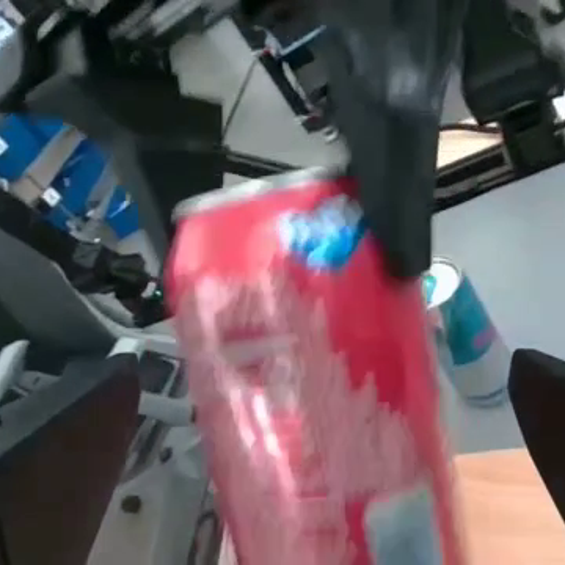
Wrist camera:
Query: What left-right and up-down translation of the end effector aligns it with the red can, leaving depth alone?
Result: 0.003 m to the left, 0.009 m up
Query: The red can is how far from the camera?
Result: 0.107 m
